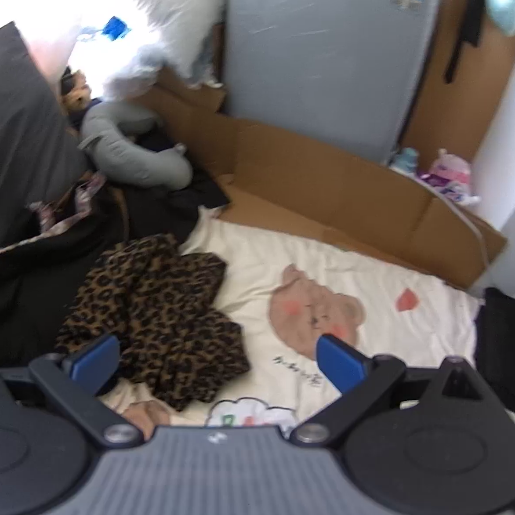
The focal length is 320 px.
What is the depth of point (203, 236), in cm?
71.9
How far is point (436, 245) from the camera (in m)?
0.67
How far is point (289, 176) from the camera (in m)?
0.81
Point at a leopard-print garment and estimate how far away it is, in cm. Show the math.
Pixel: (153, 296)
Endpoints: (86, 278), (246, 357)
Apparent size = √((246 - 86)² + (357 - 278)²) = 178 px
Physical size ≈ 30.9 cm
Depth = focal length × physical size / apparent size = 320 × 30.9 / 178 = 55.6 cm
